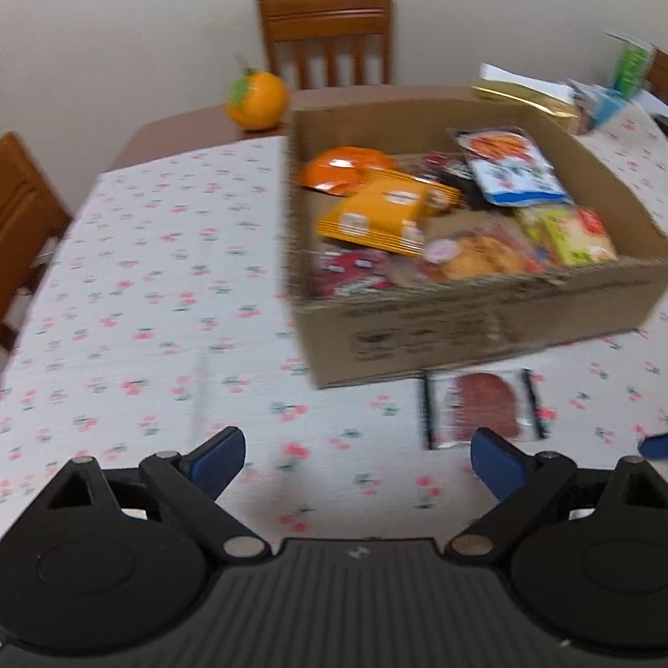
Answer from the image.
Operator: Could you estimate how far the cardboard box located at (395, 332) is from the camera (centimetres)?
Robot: 19.2
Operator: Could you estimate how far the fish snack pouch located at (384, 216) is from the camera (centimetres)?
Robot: 24.5
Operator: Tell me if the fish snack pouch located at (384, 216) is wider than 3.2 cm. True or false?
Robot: True.
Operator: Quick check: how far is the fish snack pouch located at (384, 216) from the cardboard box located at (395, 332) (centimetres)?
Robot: 9.3
